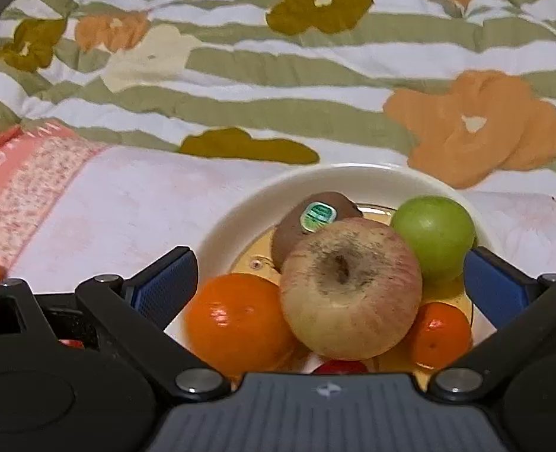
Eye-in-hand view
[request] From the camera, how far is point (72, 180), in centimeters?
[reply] Seen from the camera, point (72, 180) lies at a depth of 42.9cm.
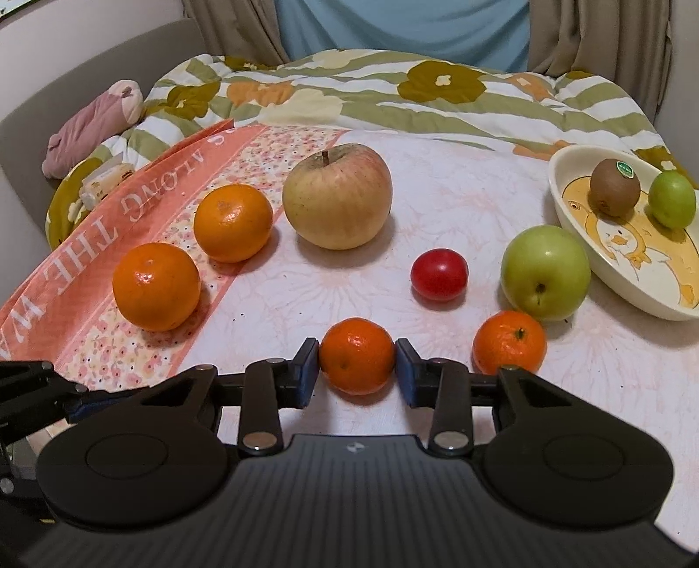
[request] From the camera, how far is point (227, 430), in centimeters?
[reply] Seen from the camera, point (227, 430) lies at a depth of 14.6cm.
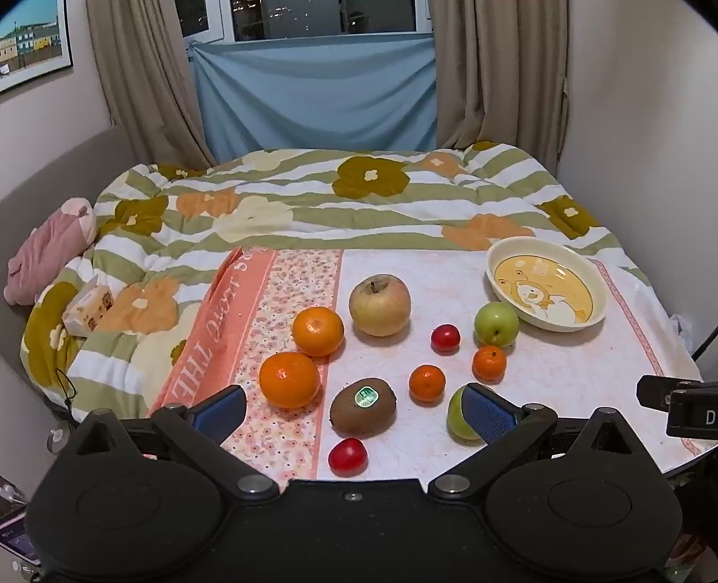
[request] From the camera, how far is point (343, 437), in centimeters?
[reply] Seen from the camera, point (343, 437) lies at a depth of 31.2cm.
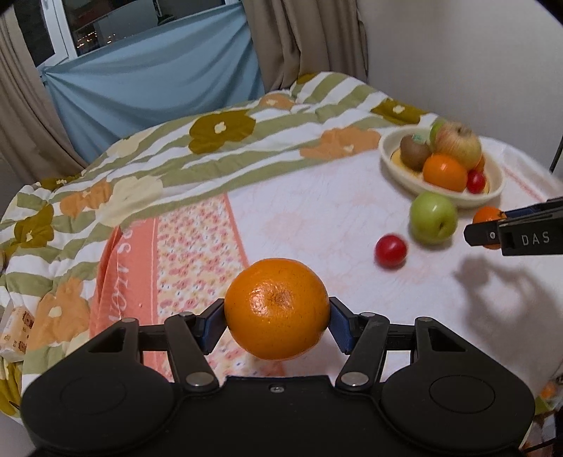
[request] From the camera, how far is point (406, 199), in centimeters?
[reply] Seen from the camera, point (406, 199) lies at a depth of 30.1cm.
